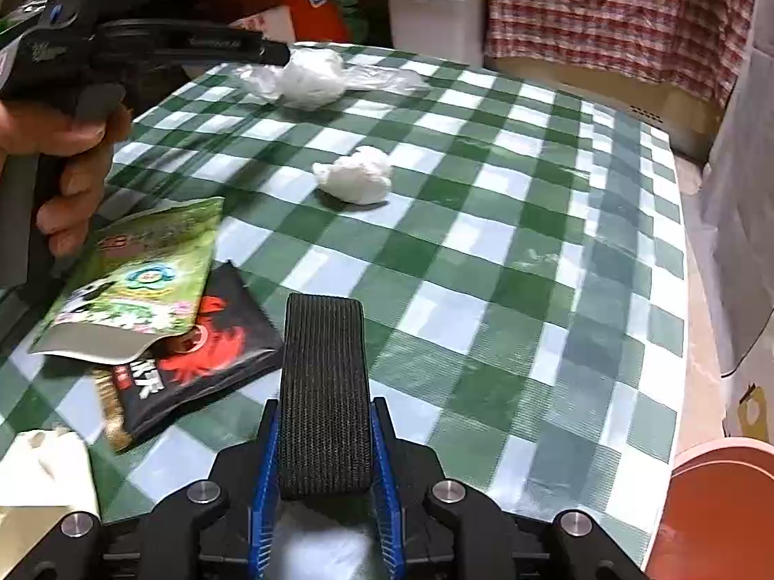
First claim: the green panda snack packet located at (x=140, y=283) is closer to the camera than the flat black ribbed strip. Second claim: the flat black ribbed strip is closer to the camera than the green panda snack packet located at (x=140, y=283). Which should be accepted, the first claim or the second claim?
=> The second claim
In the picture, is moving to the green panda snack packet located at (x=140, y=283) from the centre a move towards or away from the left edge?
=> Towards
If the robot visits the green panda snack packet located at (x=140, y=283) first and then the flat black ribbed strip, which way does it travel between them, right or left?
=> Right
If an ultrasonic sensor beside the lens pinged both, which echo would return last: the flat black ribbed strip or the green panda snack packet located at (x=140, y=283)?
=> The green panda snack packet
